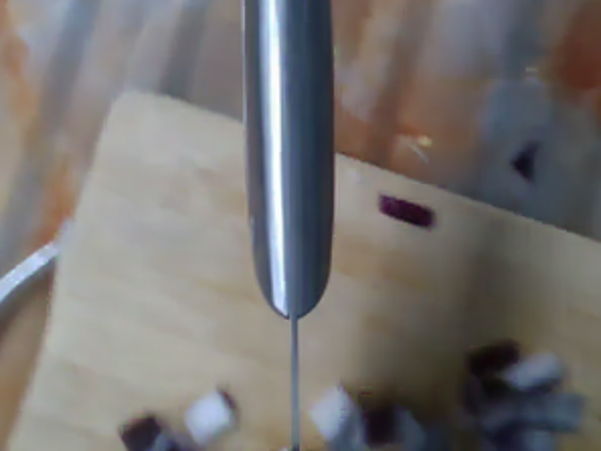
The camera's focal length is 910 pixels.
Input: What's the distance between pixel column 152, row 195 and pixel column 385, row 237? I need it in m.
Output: 0.077 metres
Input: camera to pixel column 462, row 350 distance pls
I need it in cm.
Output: 27.6 centimetres
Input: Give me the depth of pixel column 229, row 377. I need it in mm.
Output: 271 millimetres
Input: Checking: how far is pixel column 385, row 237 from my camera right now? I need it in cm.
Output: 29.3 centimetres
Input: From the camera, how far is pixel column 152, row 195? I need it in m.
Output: 0.298 metres
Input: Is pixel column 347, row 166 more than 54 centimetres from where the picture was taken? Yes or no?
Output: No
